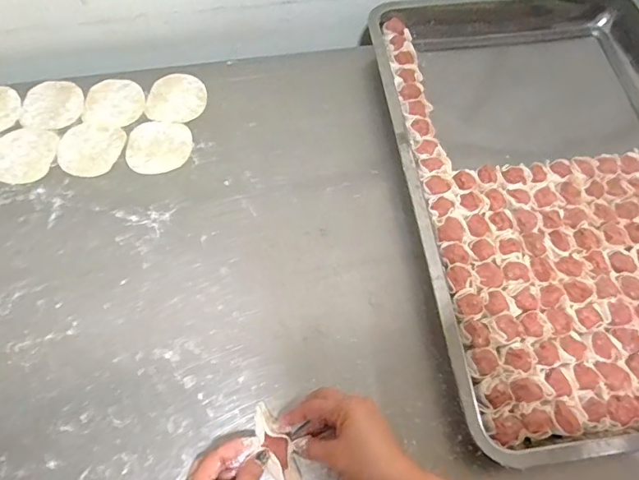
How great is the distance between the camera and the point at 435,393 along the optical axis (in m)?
0.499

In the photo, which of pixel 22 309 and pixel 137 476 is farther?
pixel 22 309

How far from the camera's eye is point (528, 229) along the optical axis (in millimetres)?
536

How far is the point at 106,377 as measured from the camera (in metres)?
0.492

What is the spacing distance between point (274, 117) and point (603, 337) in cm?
46.9

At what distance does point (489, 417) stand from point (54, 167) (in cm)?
57.3

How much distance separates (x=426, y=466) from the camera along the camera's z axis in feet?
1.529

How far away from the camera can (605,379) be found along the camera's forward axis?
18.45 inches

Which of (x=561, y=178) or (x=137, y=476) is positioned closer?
(x=137, y=476)

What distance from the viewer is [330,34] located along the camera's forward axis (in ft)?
2.447

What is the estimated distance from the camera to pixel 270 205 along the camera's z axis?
23.17 inches

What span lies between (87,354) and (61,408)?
0.056 m

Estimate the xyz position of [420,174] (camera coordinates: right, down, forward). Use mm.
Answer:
(118, -77, 567)

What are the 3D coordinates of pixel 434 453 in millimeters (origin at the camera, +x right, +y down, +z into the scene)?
(112, 208, 471)

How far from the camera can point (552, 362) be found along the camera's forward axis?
0.474 m

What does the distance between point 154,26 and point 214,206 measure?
358mm

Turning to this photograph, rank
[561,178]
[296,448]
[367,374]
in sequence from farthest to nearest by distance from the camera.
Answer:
[561,178] → [367,374] → [296,448]

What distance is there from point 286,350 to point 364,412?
123 millimetres

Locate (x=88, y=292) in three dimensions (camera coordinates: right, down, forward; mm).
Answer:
(-255, 57, 532)

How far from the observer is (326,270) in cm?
54.5

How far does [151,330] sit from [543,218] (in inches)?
17.63

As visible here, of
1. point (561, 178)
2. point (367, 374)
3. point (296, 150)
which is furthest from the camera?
point (296, 150)
